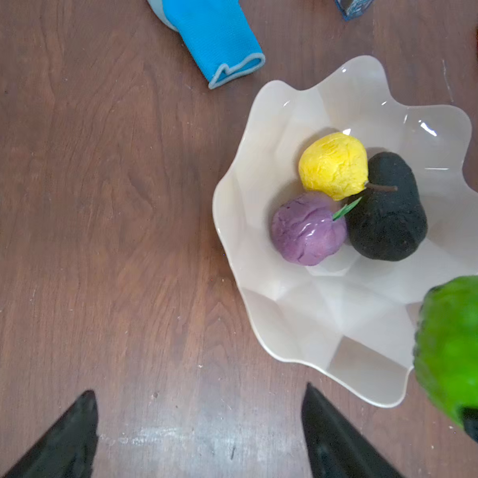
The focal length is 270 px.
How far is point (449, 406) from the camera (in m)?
0.133
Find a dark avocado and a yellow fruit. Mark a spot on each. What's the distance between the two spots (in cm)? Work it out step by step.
Dark avocado: at (387, 223), depth ~ 22.3 cm
Yellow fruit: at (334, 161), depth ~ 22.7 cm
Difference in the image plane ~ 6.5 cm
Depth difference = 22.7 - 22.3 = 0.4 cm
Distance = sqrt(difference in the image plane**2 + depth difference**2) = sqrt(6.5**2 + 0.4**2) = 6.5 cm
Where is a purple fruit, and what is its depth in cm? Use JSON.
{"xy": [307, 236], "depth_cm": 21.5}
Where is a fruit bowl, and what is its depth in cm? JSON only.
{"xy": [331, 314], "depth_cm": 24.1}
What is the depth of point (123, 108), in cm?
26.1
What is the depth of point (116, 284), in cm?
23.9
